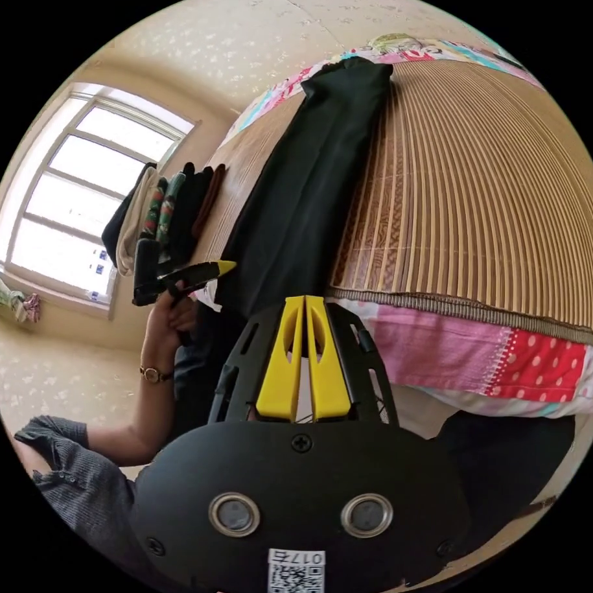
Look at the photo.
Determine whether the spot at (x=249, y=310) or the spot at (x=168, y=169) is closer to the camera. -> The spot at (x=249, y=310)
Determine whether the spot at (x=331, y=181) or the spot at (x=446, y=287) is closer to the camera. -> The spot at (x=446, y=287)
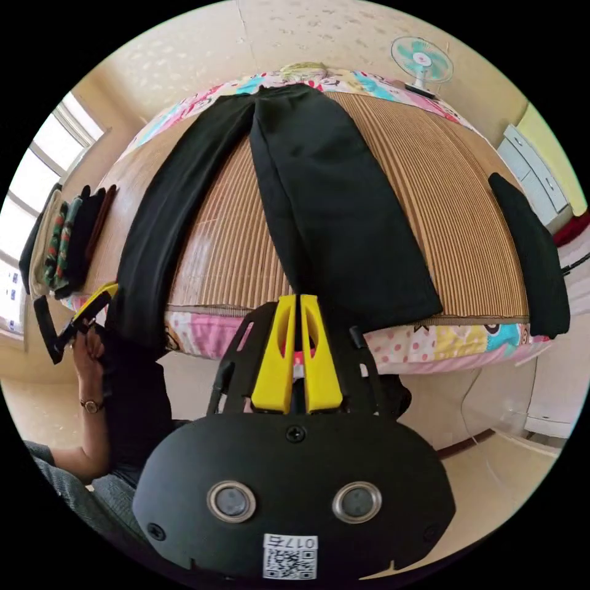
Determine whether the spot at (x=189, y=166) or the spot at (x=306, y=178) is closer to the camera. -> The spot at (x=306, y=178)
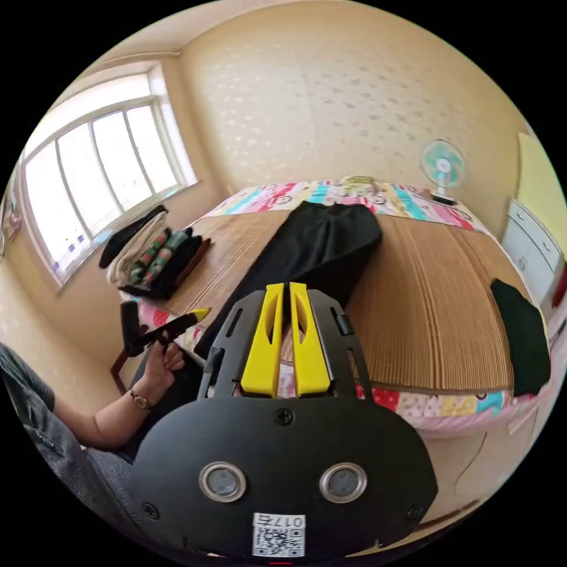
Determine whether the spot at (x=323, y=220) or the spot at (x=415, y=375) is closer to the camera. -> The spot at (x=415, y=375)
